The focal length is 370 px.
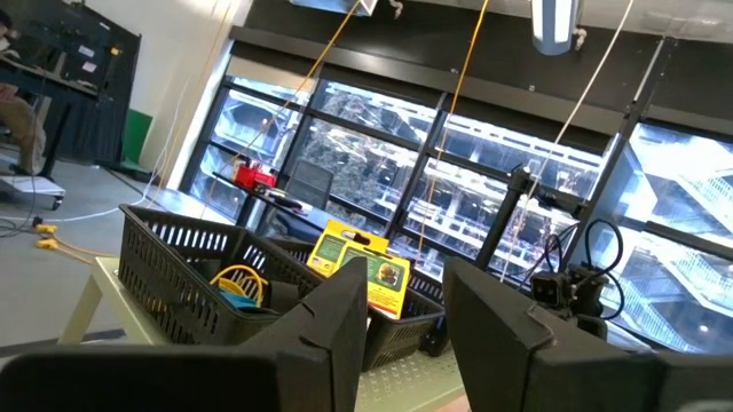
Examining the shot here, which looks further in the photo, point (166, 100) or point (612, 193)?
point (166, 100)

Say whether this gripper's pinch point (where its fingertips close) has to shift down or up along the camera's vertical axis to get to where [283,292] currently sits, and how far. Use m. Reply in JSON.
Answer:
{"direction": "down", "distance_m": 0.040}

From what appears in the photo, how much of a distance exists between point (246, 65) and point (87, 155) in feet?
6.761

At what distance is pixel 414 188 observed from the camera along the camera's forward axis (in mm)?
3670

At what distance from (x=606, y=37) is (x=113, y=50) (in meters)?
3.890

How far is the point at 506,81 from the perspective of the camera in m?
3.198

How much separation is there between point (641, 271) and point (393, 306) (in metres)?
3.352

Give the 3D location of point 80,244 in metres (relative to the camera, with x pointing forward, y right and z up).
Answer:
(2.498, -1.968, -0.236)

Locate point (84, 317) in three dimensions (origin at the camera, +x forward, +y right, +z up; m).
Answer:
(0.300, -0.233, -0.088)

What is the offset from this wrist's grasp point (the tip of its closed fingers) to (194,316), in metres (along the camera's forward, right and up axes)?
(0.093, -0.107, -0.040)

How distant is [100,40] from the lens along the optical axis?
2790mm

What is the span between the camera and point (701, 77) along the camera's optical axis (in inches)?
104.00

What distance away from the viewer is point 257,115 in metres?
4.542

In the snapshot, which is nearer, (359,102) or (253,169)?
(253,169)

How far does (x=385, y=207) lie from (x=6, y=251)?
2.788 m

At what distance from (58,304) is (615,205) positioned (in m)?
2.445

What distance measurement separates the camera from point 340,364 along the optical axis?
0.215 ft

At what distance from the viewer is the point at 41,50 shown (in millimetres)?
2485

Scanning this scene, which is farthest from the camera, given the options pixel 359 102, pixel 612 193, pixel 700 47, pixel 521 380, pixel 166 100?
pixel 166 100

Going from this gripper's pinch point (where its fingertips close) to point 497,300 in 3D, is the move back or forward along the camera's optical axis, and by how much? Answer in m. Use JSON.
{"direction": "back", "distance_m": 0.033}

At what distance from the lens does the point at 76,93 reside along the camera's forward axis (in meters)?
2.721

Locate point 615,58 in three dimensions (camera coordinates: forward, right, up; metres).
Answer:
(2.881, 1.931, 1.185)

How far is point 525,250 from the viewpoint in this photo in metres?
3.013

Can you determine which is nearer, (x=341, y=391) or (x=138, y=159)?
(x=341, y=391)

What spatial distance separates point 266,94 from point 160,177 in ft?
5.424

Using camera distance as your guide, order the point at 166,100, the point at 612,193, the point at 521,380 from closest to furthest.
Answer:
the point at 521,380, the point at 612,193, the point at 166,100

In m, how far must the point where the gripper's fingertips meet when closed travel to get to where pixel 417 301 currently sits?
0.269
